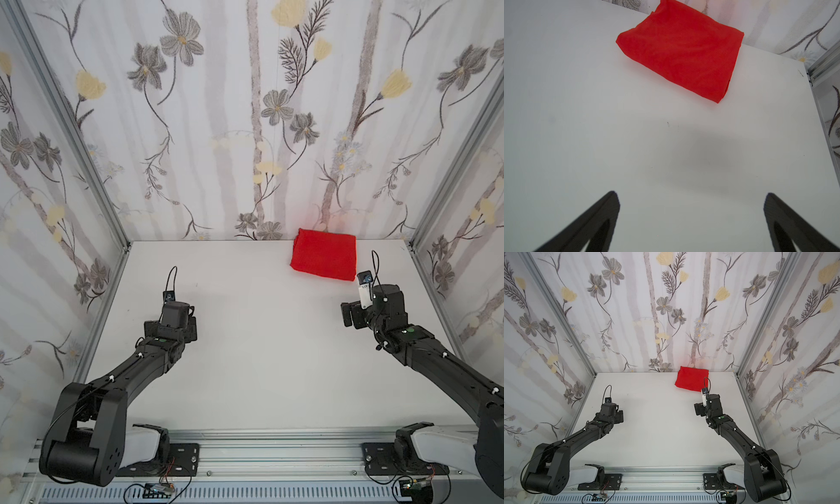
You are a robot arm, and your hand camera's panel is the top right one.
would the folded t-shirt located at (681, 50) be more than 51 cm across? No
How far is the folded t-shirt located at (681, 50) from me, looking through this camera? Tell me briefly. Roughly 32.0 cm from the viewpoint.
